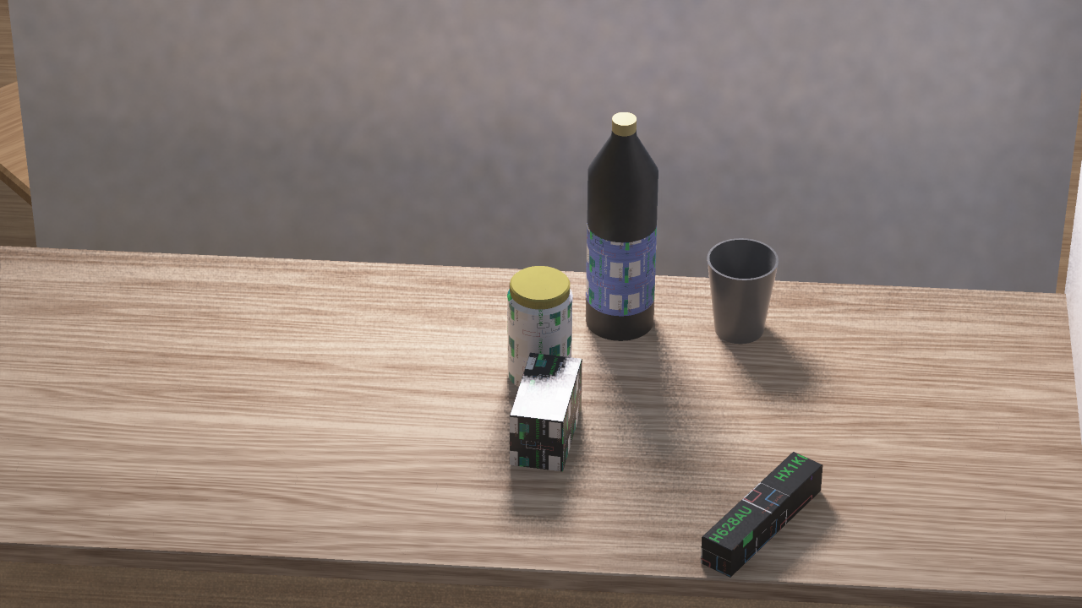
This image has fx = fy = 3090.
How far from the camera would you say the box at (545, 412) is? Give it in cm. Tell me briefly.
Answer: 371 cm from the camera.
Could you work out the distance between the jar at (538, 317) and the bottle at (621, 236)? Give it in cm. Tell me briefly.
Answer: approx 16 cm
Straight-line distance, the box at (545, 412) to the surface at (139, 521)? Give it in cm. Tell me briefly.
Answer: About 50 cm.
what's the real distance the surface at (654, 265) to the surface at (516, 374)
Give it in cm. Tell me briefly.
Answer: About 23 cm apart.
